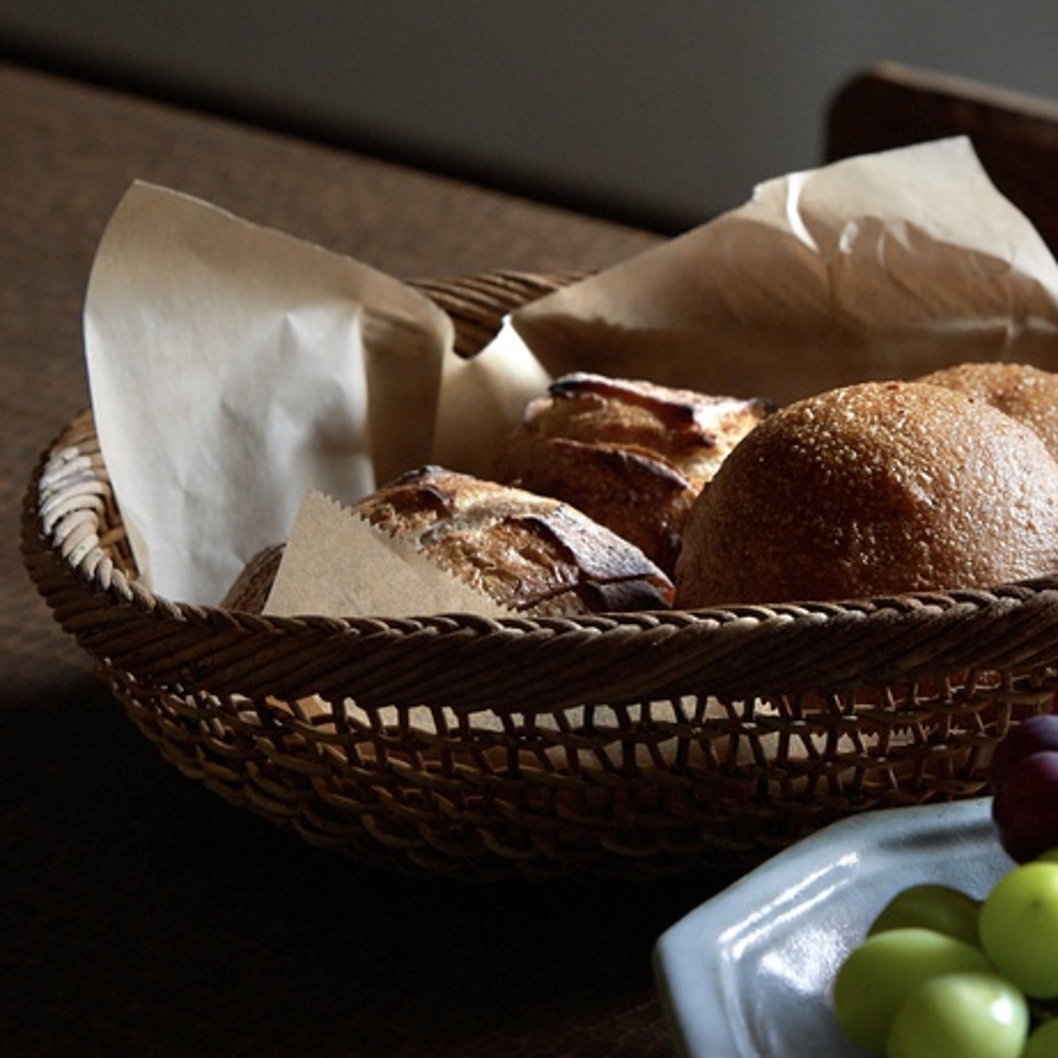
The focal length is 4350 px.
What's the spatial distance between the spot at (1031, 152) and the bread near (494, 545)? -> 0.509 m
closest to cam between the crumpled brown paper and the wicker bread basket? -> the wicker bread basket
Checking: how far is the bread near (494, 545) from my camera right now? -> 1.006 m
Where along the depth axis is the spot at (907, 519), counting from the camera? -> 0.981 m
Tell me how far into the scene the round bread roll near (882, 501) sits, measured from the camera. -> 0.983 m
